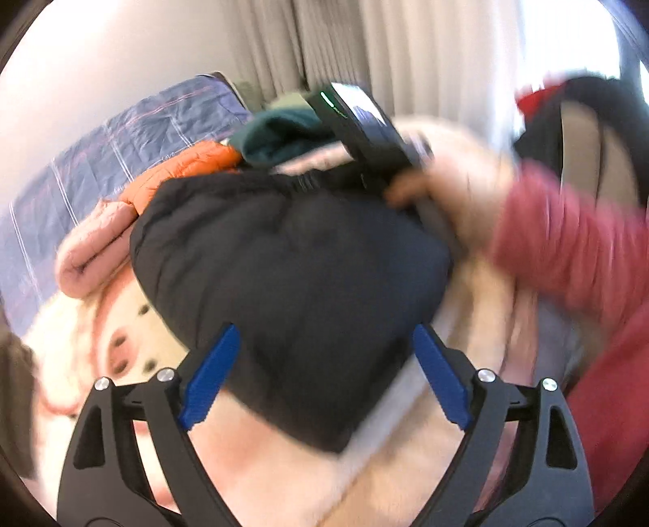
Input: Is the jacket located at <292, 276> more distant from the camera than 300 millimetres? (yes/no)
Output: No
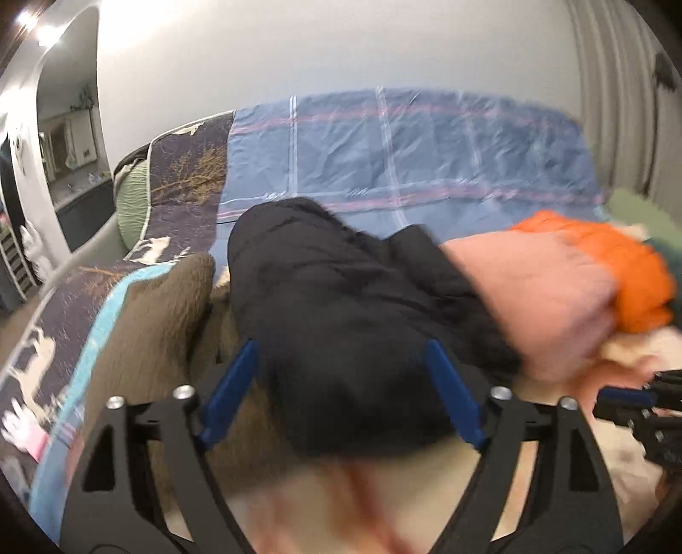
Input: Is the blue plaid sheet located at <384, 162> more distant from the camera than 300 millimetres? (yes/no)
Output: Yes
